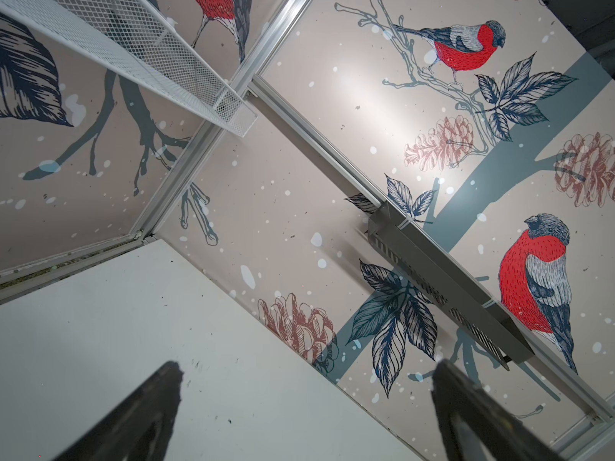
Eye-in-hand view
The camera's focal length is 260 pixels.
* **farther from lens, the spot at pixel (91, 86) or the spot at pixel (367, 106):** the spot at pixel (367, 106)
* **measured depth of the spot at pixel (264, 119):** 616 millimetres
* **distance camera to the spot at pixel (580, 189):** 627 millimetres
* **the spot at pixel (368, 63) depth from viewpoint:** 586 millimetres
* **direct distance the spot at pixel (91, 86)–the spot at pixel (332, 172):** 462 millimetres
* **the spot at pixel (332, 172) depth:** 638 millimetres
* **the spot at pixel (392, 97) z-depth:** 601 millimetres
